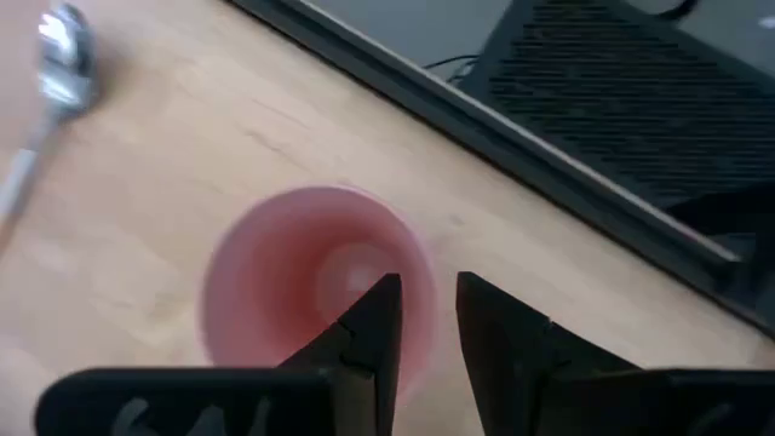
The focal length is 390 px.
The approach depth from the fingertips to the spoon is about 15.8 centimetres.
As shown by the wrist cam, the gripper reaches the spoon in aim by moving up.
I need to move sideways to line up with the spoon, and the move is 21.0 centimetres to the left.
